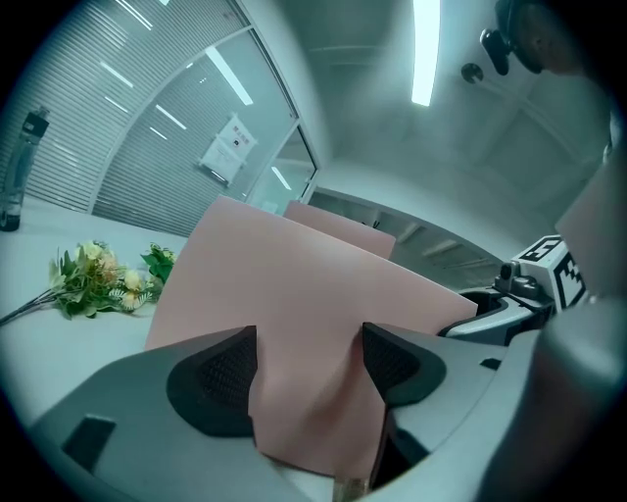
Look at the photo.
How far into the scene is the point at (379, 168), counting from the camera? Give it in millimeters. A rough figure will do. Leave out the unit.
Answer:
2124
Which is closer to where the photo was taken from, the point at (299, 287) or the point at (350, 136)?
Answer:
point at (299, 287)
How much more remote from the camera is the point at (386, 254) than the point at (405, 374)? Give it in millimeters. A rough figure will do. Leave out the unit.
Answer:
217
